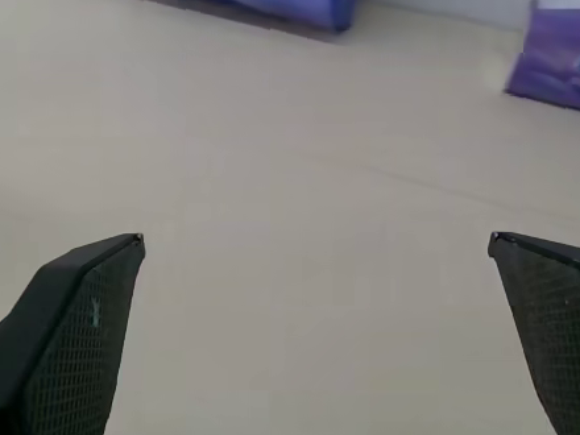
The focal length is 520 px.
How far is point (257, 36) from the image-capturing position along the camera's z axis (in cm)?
48.4

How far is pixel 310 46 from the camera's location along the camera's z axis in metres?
0.476

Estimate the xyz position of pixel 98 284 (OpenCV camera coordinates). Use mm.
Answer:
(-29, 10, 78)

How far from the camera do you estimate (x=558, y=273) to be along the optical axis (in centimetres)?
8.4

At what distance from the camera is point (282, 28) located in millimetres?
506

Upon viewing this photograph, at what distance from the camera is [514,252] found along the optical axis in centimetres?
9.9

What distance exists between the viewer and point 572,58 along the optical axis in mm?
410

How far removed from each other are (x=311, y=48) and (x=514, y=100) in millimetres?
179

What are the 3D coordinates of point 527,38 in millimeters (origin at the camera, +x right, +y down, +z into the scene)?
(190, -143, 418)

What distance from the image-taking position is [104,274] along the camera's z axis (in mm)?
81

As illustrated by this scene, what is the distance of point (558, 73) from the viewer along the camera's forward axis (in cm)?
41.7

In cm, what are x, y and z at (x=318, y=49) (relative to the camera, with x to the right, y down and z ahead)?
(2.6, -15.3, 47.2)

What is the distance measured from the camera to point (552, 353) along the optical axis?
0.279 feet
